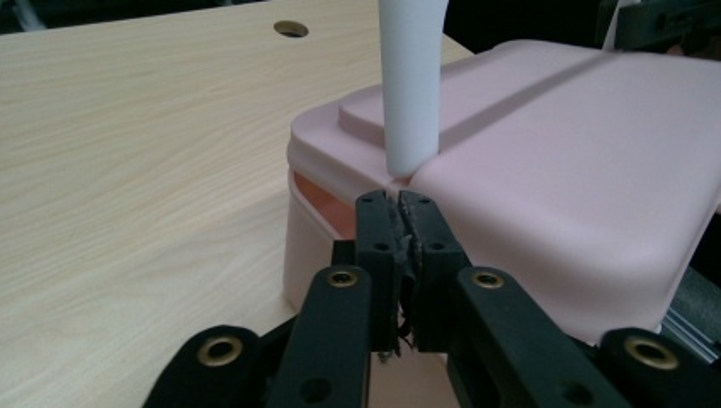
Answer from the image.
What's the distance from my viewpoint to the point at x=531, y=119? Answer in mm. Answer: Roughly 156 mm
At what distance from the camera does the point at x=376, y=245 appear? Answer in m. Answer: Roughly 0.083 m
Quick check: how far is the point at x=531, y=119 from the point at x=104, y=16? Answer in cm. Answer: Roughly 189.6 cm
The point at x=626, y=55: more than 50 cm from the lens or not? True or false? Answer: False
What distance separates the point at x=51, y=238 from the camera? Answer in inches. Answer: Roughly 10.3 in
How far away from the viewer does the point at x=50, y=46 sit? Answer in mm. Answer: Roughly 390 mm
